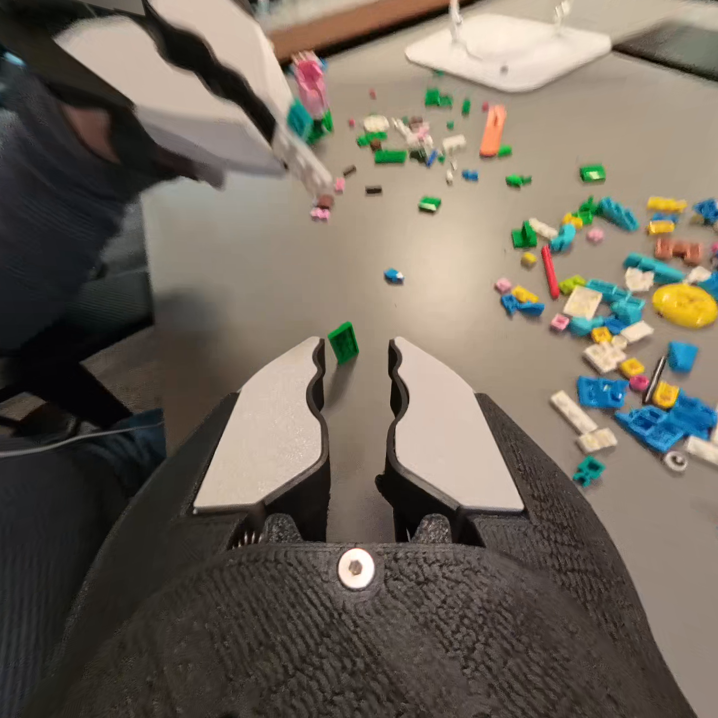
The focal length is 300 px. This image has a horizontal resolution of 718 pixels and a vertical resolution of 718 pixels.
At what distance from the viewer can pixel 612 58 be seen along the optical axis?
357 millimetres

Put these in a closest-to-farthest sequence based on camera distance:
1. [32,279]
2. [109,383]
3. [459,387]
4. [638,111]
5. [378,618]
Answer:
1. [378,618]
2. [459,387]
3. [32,279]
4. [638,111]
5. [109,383]

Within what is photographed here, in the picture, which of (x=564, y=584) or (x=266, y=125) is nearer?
(x=564, y=584)

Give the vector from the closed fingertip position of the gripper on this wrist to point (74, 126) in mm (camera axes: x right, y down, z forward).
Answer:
(-154, -116, 20)

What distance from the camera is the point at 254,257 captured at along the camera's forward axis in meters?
0.269

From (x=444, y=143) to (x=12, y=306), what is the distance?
0.405 meters

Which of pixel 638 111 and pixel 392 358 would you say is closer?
pixel 392 358

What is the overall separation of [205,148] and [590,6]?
0.678 metres

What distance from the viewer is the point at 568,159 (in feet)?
0.902

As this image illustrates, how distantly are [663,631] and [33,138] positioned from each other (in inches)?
15.16

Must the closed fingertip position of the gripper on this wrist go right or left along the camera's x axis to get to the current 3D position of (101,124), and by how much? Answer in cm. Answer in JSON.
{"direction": "left", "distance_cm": 13.3}

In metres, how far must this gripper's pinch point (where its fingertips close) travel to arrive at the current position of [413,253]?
0.133

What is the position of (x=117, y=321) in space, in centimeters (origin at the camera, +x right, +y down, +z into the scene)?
(-23.3, -3.7, 29.0)

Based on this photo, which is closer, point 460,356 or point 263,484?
point 263,484

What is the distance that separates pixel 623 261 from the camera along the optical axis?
0.208 metres

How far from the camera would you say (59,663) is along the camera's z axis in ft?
0.139

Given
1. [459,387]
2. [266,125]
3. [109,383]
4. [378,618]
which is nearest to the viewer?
[378,618]

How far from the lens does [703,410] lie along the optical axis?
153mm

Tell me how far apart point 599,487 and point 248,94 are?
233 millimetres

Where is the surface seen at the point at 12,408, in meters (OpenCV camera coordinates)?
(-1.277, 0.183, 1.111)

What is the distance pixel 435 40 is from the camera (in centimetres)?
45.2

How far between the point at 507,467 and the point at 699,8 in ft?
2.307

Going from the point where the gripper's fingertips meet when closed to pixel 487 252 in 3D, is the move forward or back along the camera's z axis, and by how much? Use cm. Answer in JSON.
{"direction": "forward", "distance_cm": 9.0}

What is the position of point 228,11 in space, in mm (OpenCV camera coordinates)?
(-52, -139, 121)

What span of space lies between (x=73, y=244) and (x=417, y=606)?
30.2 centimetres

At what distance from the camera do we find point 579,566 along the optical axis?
0.174 ft

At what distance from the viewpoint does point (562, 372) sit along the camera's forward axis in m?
0.178
